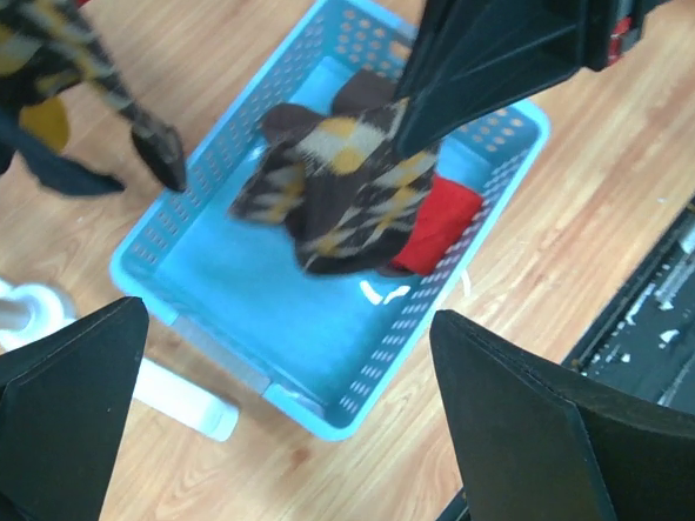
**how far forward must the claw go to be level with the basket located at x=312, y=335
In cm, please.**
about 14.1 centimeters

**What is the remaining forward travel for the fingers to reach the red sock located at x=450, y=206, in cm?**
about 19.9 centimeters

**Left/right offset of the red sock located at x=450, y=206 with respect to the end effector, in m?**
0.125 meters right

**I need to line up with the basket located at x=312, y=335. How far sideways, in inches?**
0.8 inches right

